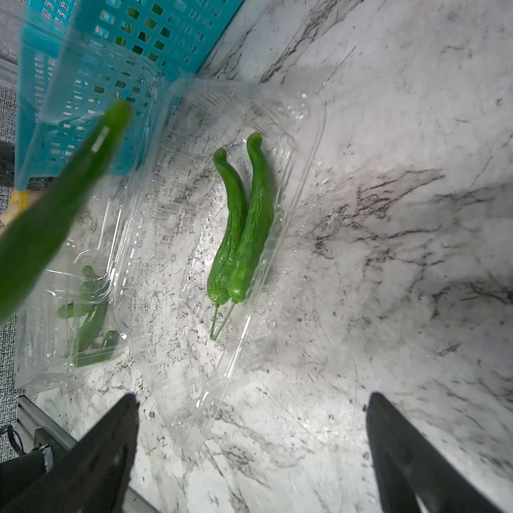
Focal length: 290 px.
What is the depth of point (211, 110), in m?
0.254
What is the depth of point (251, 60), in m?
0.224
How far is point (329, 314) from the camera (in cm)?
15.9
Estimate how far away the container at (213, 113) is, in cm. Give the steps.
True span ≈ 27.6 cm
Edge pixels: (168, 426), (245, 84)
Span in pixels = √((245 - 168)² + (426 - 84)²) = 351 px
Distance from the camera = focal length × true span / span in pixels = 290 × 27.6 / 351 = 22.8 cm
